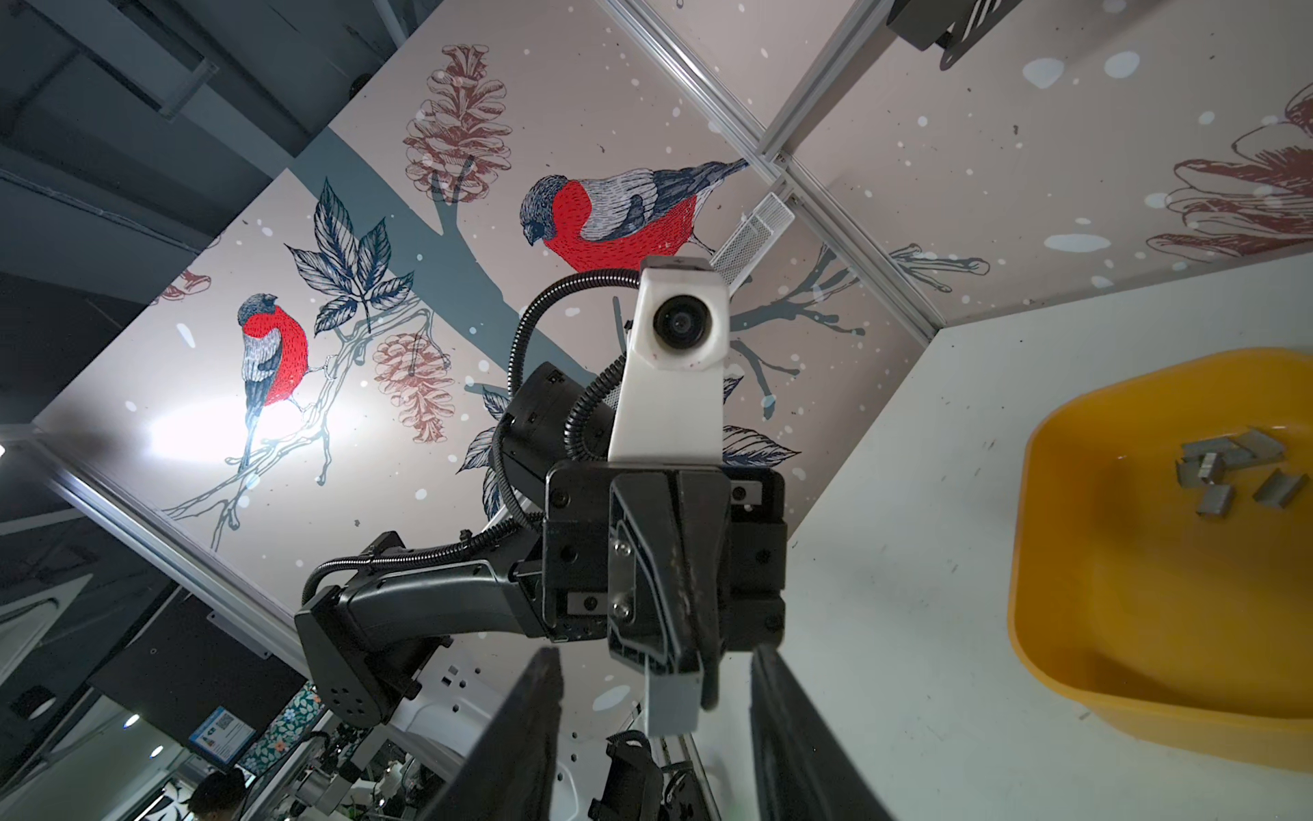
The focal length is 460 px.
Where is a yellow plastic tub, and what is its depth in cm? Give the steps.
Pixel: (1160, 605)
Edges: (1160, 371), (1160, 743)
Apparent size = 743 − 371 = 372 px
Actual size ≈ 24.3 cm
Distance from the camera = focal length × actual size / apparent size = 460 × 24.3 / 372 = 30.0 cm
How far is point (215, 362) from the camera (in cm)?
67.3
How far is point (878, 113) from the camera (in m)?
0.62
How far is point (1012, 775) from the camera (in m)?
0.32
